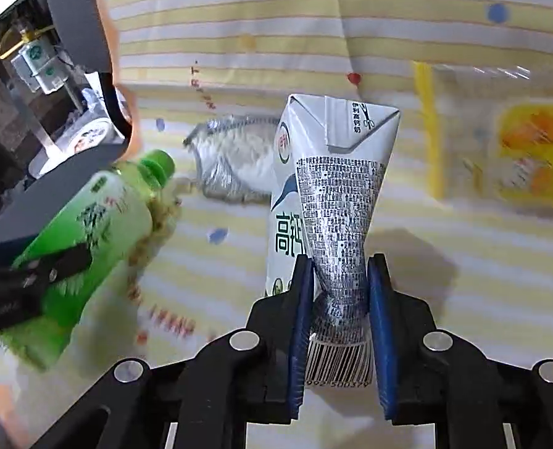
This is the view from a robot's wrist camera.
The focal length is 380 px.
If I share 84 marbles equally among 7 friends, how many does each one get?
Each friend gets 12 marbles.
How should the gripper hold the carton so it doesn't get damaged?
Gently, without squeezing its sides
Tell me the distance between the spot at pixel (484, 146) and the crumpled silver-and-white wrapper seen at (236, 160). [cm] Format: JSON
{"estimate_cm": 17.8}
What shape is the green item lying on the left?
It is roughly cylindrical and narrows to a capped neck at one end.
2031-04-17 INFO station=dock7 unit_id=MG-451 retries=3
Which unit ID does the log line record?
MG-451
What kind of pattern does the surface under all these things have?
Stripes with scattered coloured spots
